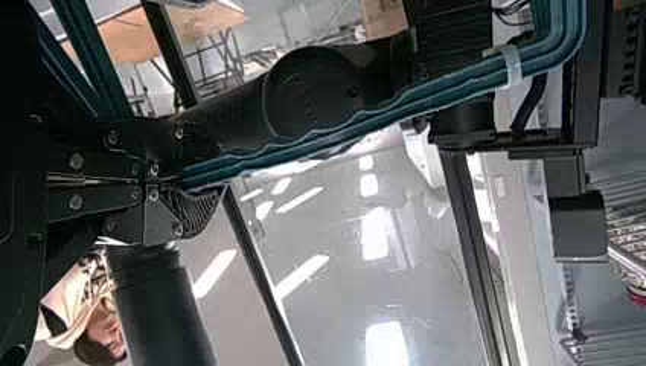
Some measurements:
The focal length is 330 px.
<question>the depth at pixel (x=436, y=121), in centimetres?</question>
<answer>~22.1cm</answer>
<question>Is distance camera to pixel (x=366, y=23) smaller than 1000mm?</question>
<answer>yes</answer>
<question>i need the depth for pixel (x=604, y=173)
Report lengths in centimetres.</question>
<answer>~50.2cm</answer>
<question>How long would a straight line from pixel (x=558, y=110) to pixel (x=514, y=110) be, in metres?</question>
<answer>~0.059m</answer>
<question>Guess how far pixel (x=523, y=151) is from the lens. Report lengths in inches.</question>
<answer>~8.0in</answer>
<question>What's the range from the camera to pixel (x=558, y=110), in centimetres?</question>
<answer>~48.4cm</answer>
